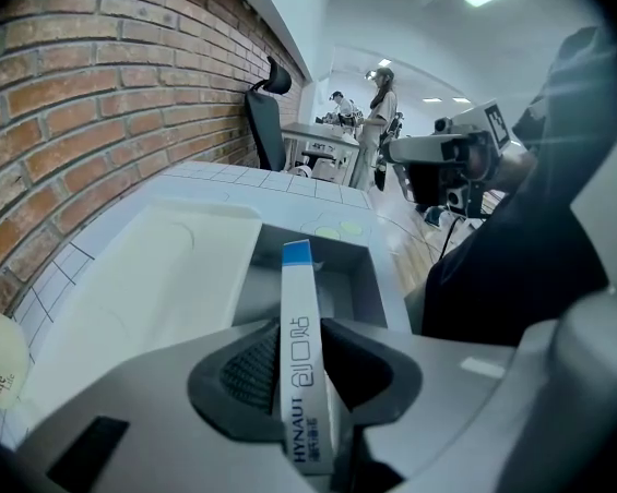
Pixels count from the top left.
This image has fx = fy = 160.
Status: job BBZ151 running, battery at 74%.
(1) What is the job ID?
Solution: The job ID is BBZ151.
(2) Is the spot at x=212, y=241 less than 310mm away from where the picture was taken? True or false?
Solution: True.
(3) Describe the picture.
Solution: A gripper holds a slim white and blue box over a white surface with a tray and an open container, beside a brick-patterned wall, with people and a desk in the background.
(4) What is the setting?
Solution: It is a bright indoor room with a brick-patterned wall, and a white work surface in front.
